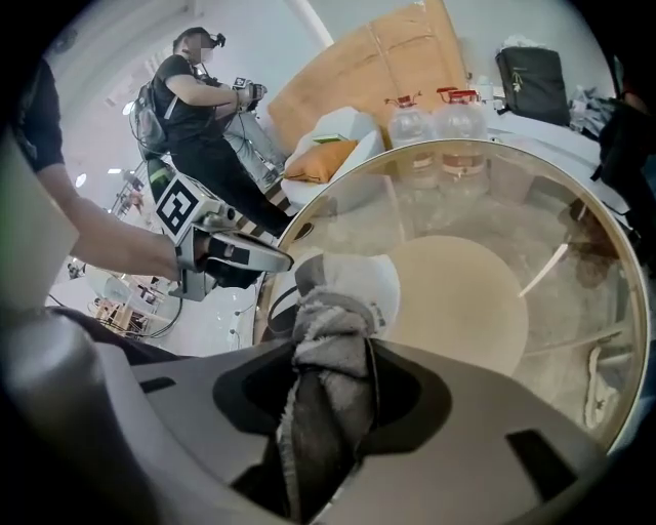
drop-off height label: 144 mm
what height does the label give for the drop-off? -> the label gives 144 mm.
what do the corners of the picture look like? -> dark and blacked out
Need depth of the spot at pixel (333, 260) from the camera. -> 12.1cm
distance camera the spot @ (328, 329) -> 8.8cm
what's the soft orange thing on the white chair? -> it's a cushion.
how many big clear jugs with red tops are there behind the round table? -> there are two.
